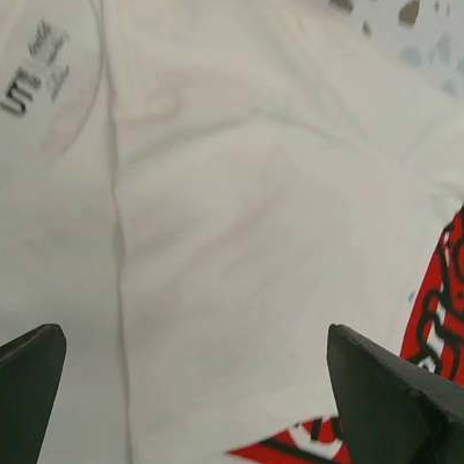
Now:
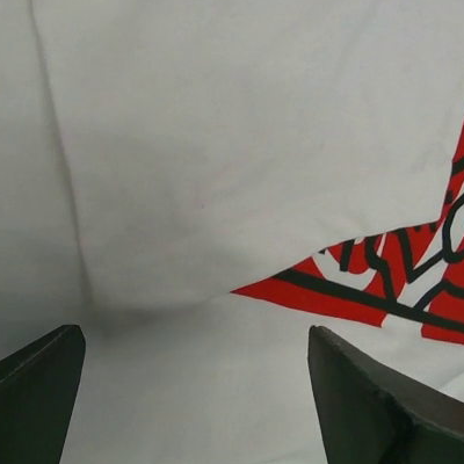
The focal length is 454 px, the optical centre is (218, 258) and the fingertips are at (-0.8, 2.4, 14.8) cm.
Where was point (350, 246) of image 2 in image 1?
[319, 422]
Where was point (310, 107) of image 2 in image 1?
[284, 328]
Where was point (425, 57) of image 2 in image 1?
[367, 292]
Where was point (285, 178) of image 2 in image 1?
[267, 373]
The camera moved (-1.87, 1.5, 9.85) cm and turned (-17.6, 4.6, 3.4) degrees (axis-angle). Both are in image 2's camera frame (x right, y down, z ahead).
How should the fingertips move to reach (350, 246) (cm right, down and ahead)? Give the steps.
Match in image 1: (319, 422)
Lens distortion: small
Corrected for the turn = (319, 422) rotated by (17.6, -4.6, -3.4) degrees = (281, 270)
Shift in x = 281 - 350 = -69 px
Pixels from centre = 281 - 218 = 63 px
Depth = (focal length * move right - pixels from centre * move ahead) / shift = (454 * (-1.87) - 63 * 9.85) / (-69) = (-848.98 - 620.55) / (-69) = -1469.53 / (-69) = 21.3 cm
Right of the camera = (x - centre x) * depth / focal length = (350 - 218) * 21.3 / 454 = 6.2 cm
Down from the camera = (y - centre y) * depth / focal length = (246 - 258) * 21.3 / 454 = -0.6 cm
From the fingertips = (right, down, depth) - fingertips = (6.2, -0.6, 21.3) - (-0.8, 2.4, 14.8) = (7.0, -3.0, 6.5) cm
Would the fingertips close on that exact spot? no
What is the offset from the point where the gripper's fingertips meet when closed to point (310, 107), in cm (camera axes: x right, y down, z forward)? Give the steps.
Match in image 1: (284, 328)
Lens distortion: small
Corrected for the turn = (284, 328) rotated by (17.6, -4.6, -3.4) degrees = (247, 184)
Shift in y = 184 - 107 = 77 px
Pixels from centre = 184 - 258 = -74 px
Depth = (focal length * move down - pixels from centre * move ahead) / shift = (454 * 1.5 - (-74) * 9.85) / 77 = (681 - (-728.9)) / 77 = 1409.9 / 77 = 18.3 cm
Right of the camera = (x - centre x) * depth / focal length = (310 - 218) * 18.3 / 454 = 3.7 cm
Down from the camera = (y - centre y) * depth / focal length = (107 - 258) * 18.3 / 454 = -6.1 cm
From the fingertips = (right, down, depth) - fingertips = (3.7, -6.1, 18.3) - (-0.8, 2.4, 14.8) = (4.5, -8.5, 3.5) cm
Would the fingertips close on that exact spot? no
